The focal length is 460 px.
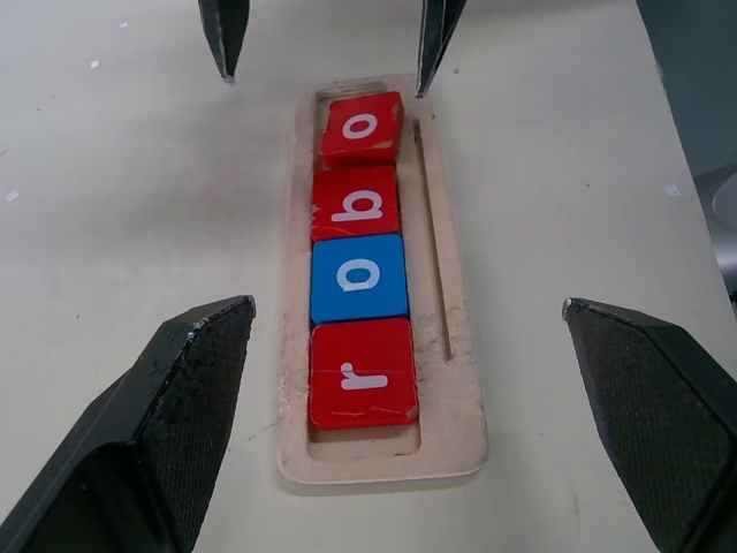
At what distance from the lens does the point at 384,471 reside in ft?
0.421

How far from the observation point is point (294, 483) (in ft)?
0.431

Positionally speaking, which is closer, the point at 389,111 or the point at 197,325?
the point at 197,325

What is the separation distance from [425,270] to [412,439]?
0.057 m

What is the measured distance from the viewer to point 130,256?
177 mm

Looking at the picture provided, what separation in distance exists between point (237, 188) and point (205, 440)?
0.135 m

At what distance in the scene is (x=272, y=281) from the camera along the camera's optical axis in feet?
0.546

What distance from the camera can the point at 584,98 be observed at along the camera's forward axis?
198mm

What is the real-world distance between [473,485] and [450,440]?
0.013 m

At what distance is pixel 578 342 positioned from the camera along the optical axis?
0.319 ft

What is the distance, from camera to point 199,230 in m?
0.181

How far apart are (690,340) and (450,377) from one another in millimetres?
74

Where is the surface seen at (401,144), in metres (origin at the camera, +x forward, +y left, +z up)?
(0.191, -0.013, 0.057)

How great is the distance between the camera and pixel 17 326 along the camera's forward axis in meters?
0.166

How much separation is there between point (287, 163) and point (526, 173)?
99 mm

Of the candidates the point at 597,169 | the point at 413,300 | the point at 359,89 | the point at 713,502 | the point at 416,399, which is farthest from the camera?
the point at 359,89

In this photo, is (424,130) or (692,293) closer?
(692,293)

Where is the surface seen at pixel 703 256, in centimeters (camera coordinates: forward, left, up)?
(15.5, -11.5, 0.8)

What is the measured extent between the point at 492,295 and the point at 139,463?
122mm

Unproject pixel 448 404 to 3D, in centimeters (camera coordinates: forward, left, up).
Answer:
(13.4, -2.3, -3.7)

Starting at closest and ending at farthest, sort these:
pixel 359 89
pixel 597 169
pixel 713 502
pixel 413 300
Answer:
pixel 713 502 → pixel 413 300 → pixel 597 169 → pixel 359 89

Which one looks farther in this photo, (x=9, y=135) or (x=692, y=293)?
(x=9, y=135)

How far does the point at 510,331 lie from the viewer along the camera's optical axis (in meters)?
0.148
